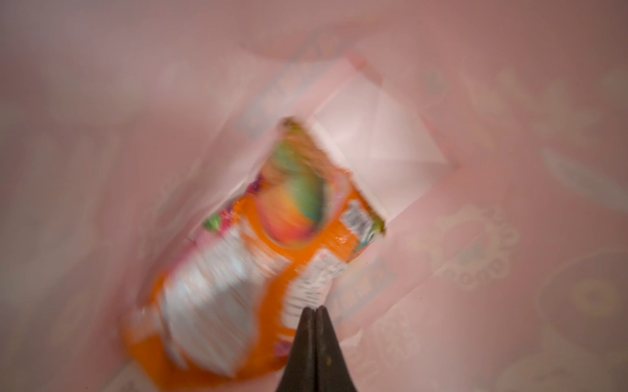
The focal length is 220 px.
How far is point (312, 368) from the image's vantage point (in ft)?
0.212

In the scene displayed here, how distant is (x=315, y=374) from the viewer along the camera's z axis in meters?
0.066

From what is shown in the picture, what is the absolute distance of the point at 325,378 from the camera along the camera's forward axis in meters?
0.060

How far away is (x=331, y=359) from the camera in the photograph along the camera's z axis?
0.215 feet

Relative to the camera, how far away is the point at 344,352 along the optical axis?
188 mm

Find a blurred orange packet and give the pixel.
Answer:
(258, 265)

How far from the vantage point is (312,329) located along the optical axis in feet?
0.257

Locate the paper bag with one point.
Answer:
(476,101)
